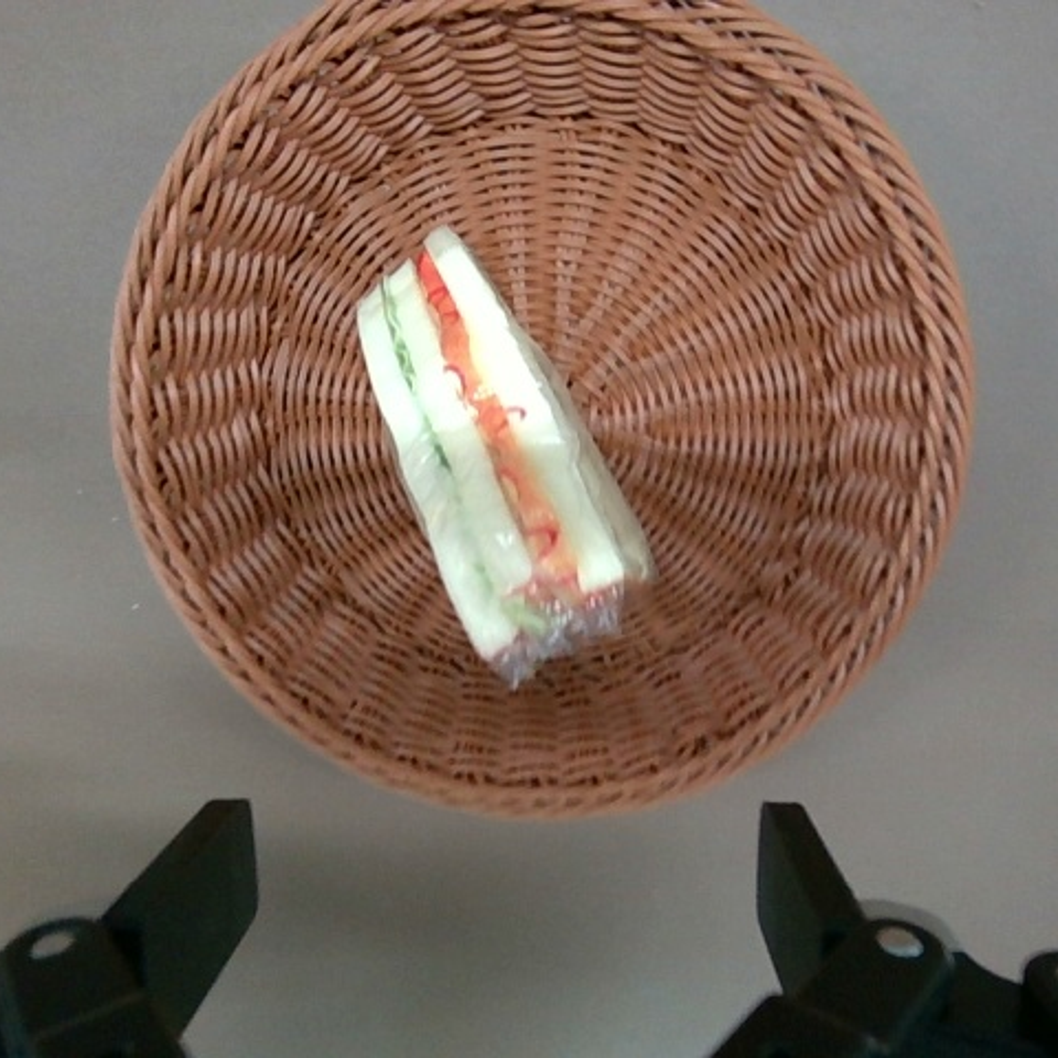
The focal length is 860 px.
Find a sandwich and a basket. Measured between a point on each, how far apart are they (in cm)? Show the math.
Sandwich: pixel (501, 450), depth ≈ 24.7 cm
Basket: pixel (790, 331), depth ≈ 32.1 cm
Offset across the image ≈ 11.5 cm
Depth offset = 32.1 - 24.7 = 7.4 cm
Total distance = √(offset across the image² + depth offset²) = √(11.5² + 7.4²) = 13.7 cm
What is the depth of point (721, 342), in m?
0.320
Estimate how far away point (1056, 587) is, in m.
0.363
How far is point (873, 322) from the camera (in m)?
0.298
